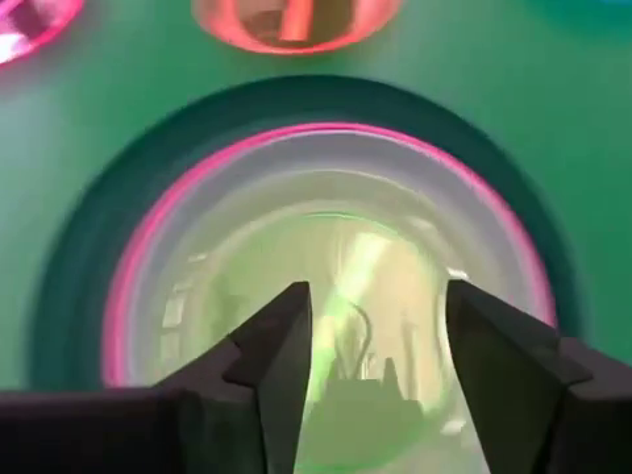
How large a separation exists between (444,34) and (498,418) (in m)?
0.282

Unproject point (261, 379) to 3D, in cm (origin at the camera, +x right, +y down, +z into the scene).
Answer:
(-0.8, 2.0, 6.2)

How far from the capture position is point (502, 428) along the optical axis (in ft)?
0.248

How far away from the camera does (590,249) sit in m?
0.226

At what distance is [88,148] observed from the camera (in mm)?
276

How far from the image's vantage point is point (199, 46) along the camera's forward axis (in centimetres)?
30.4

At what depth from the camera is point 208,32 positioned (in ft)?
1.013

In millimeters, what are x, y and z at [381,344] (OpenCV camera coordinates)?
(31, 51, 202)

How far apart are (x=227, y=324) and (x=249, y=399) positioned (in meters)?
0.145

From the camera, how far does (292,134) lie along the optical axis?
208 mm

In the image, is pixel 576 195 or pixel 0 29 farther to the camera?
pixel 0 29

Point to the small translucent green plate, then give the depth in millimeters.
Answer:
[354,310], 206 millimeters

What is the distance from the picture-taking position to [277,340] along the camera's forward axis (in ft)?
0.240

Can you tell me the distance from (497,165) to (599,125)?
4.48 inches

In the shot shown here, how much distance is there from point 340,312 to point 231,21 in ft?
0.751

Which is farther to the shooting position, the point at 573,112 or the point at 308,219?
the point at 573,112

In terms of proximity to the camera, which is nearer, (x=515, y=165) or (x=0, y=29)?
(x=515, y=165)

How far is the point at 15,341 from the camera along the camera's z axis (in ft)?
0.754
